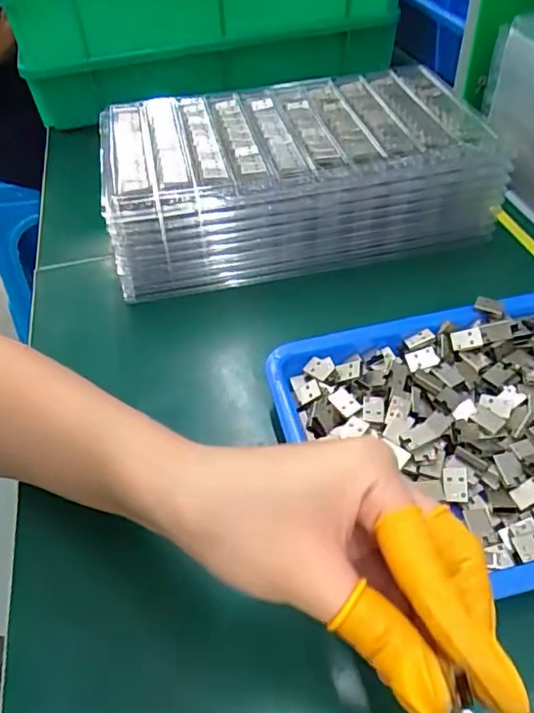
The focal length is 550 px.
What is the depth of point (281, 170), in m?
0.42
